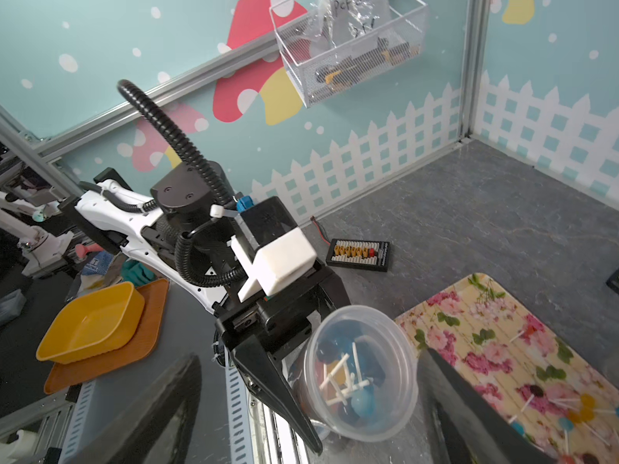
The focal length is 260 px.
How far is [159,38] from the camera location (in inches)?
19.02

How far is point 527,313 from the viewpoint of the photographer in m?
0.444

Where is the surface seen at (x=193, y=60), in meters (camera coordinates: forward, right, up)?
(0.519, -0.238, 0.328)

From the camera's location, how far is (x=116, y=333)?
0.631 meters

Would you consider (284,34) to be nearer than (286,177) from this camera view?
Yes

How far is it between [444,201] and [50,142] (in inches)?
34.35

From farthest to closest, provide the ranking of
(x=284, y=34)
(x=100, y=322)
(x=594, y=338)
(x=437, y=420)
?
(x=100, y=322) > (x=284, y=34) > (x=594, y=338) > (x=437, y=420)

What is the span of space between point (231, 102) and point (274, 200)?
0.522 metres

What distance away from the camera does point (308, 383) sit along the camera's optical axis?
3.08 inches

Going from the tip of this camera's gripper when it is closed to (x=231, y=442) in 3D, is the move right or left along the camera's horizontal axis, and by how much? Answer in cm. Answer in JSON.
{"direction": "left", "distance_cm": 13.6}

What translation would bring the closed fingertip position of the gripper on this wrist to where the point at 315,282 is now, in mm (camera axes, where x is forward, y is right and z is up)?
(120, 5, 9)

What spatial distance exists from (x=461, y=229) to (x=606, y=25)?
400mm

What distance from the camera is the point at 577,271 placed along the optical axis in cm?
47.1

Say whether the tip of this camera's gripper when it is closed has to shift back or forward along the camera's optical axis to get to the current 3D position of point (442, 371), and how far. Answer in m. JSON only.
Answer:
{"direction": "back", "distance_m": 0.019}

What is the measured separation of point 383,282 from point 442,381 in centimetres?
51.2

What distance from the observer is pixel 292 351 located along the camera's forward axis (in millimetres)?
244

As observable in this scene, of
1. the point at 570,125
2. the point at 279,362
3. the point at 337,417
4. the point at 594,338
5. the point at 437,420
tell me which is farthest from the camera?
the point at 570,125

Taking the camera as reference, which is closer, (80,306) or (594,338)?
(594,338)

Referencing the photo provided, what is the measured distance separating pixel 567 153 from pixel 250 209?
78.1cm

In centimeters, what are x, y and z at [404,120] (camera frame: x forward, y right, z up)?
(76.2, 27.9, 30.7)

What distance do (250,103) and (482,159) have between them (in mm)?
628

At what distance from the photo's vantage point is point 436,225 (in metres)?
0.622

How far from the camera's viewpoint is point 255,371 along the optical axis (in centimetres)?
17.7

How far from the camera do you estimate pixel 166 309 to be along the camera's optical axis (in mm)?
705

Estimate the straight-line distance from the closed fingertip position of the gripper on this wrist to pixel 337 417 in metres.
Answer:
0.047

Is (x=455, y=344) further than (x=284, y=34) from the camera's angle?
No

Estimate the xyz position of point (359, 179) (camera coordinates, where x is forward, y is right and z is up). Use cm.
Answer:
(83.5, 15.9, 15.8)
